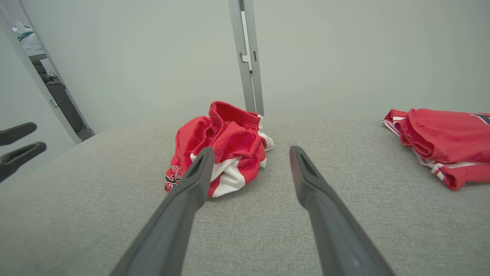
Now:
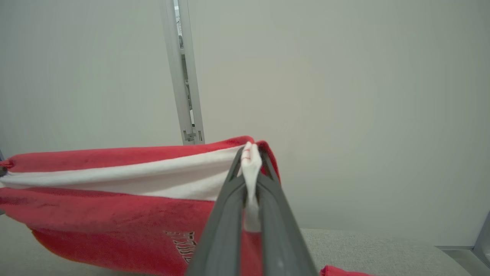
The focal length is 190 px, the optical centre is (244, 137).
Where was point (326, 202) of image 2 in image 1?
[373, 111]
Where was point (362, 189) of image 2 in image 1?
[409, 96]
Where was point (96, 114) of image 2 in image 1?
[164, 47]
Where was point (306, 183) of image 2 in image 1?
[356, 94]
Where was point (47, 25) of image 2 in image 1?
out of view
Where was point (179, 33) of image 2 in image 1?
out of view
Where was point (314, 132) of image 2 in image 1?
[368, 42]
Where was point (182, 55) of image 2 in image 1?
out of view
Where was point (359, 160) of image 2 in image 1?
[409, 67]
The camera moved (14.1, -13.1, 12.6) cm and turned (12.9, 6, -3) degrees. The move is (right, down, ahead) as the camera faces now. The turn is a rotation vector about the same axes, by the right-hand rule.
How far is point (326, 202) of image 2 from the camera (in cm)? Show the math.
Match in image 1: (373, 111)
Lens distortion: small
Corrected for the turn = (373, 111) rotated by (-12.9, -6, 3) degrees = (346, 160)
Shift in y = 160 - 202 = -42 px
Pixels from centre = 160 - 137 = 23 px
Depth = (focal length * move down - pixels from centre * move ahead) / shift = (190 * (-13.1) - 23 * 12.6) / (-42) = (-2489 - 289.8) / (-42) = -2778.8 / (-42) = 66.2 cm
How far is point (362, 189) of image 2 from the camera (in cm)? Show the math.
Match in image 1: (409, 96)
Lens distortion: too large to triangulate
Depth: about 61.6 cm
